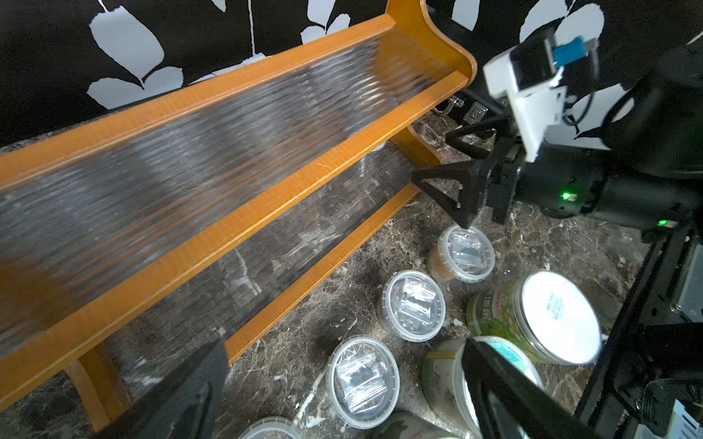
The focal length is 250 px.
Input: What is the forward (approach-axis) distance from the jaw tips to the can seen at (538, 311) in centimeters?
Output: about 11.6 cm
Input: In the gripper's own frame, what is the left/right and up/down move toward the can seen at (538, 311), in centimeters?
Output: right 19.4 cm; down 10.7 cm
